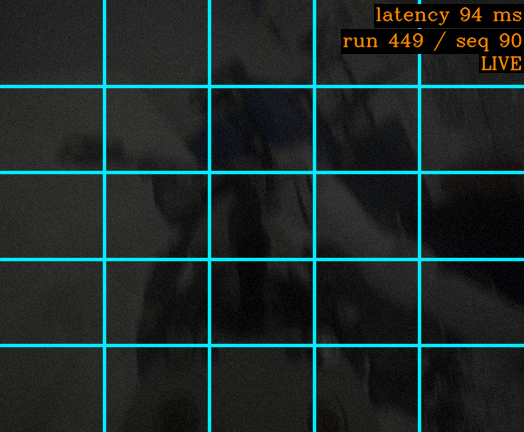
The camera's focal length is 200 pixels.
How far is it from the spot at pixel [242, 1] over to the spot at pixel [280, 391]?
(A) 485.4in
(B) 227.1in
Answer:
B
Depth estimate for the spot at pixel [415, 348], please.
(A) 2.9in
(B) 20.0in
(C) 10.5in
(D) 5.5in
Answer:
B
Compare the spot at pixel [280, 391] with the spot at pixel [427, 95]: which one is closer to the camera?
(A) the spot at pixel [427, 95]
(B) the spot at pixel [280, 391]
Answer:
B
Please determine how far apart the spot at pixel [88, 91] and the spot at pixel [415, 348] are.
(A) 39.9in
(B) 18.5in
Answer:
A
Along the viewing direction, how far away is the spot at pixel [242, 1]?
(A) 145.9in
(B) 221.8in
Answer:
A
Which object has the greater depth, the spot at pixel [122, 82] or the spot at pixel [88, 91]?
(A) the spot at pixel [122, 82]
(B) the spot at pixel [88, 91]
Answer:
A
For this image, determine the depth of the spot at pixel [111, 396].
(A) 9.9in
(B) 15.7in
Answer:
A
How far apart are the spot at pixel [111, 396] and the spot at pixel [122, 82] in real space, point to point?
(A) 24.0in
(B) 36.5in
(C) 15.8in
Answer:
A
